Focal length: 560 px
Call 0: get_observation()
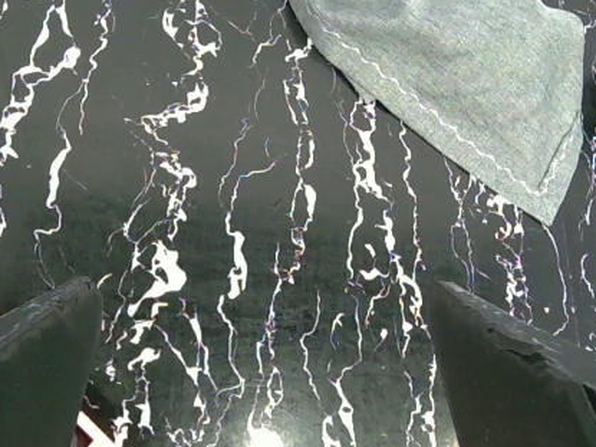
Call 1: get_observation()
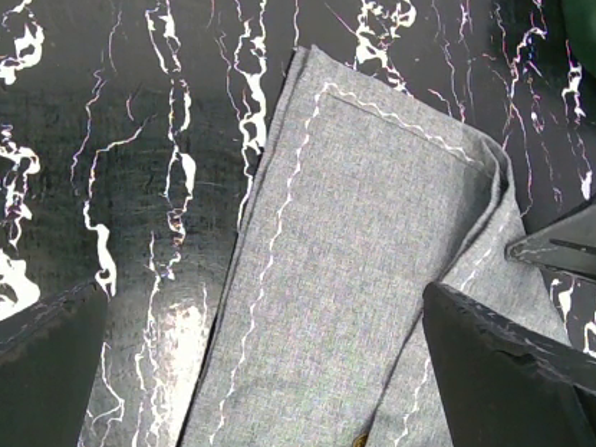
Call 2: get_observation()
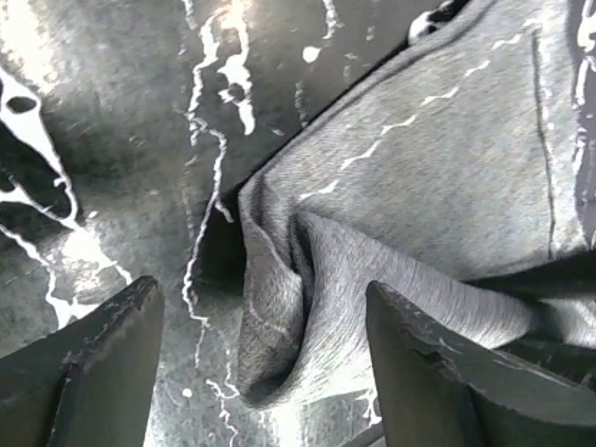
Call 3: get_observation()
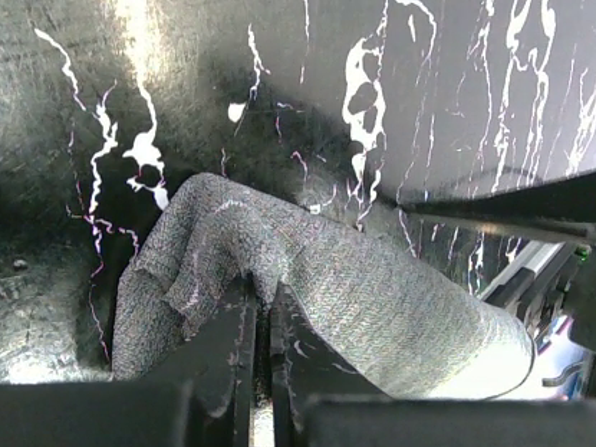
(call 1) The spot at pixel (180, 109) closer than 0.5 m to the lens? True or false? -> true
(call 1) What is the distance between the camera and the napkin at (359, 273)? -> 0.420 m or so.
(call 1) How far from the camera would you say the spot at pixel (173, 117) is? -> It's roughly 0.374 m from the lens.
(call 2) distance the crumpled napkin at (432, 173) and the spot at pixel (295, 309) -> About 0.108 m apart.
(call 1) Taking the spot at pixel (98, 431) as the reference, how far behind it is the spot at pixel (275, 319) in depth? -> Depth difference is 0.051 m.
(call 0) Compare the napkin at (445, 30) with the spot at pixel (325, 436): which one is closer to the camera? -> The spot at pixel (325, 436), by the look of it.
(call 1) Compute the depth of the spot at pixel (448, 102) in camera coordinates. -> Close to 0.468 m.
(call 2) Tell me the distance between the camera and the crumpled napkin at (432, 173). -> It's roughly 0.259 m from the lens.
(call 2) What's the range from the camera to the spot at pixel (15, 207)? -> I'd say 0.151 m.
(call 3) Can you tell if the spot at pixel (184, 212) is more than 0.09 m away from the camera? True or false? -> true
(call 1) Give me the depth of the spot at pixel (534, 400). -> Estimated at 0.087 m.
